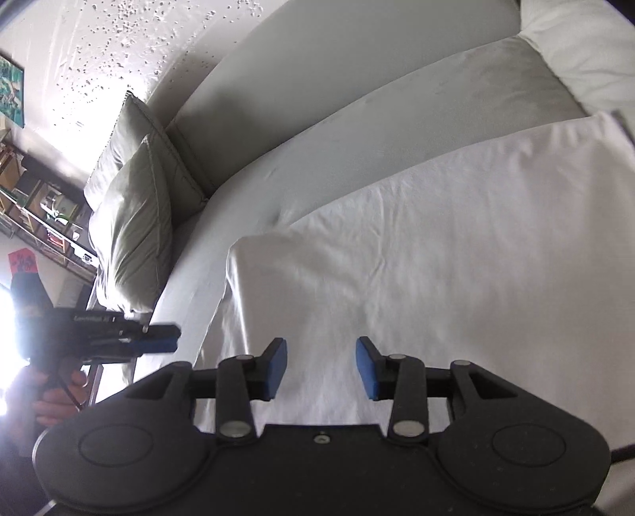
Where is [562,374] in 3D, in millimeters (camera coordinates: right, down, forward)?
(114, 47, 103)

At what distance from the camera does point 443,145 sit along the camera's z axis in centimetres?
24.9

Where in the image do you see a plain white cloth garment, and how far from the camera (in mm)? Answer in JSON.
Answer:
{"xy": [457, 254], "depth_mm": 182}

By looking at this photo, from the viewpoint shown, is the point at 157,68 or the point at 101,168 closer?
the point at 157,68

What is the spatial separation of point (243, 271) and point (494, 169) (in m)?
0.291

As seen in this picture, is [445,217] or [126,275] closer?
[445,217]

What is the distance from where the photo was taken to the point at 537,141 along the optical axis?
17.7 cm

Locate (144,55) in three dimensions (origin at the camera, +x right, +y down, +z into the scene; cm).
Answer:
(-50.8, -61.7, 53.7)

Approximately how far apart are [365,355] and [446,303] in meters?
0.085

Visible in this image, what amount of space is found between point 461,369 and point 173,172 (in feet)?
2.730

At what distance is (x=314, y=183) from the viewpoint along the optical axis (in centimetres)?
36.9

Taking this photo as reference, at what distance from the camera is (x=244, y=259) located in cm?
36.5

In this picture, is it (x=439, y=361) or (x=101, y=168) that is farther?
(x=101, y=168)

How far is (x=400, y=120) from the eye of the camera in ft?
1.046

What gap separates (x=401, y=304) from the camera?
19.1 centimetres

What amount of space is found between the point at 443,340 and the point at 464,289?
1.37 inches

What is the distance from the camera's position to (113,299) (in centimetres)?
72.9

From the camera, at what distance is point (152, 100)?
2.282 feet
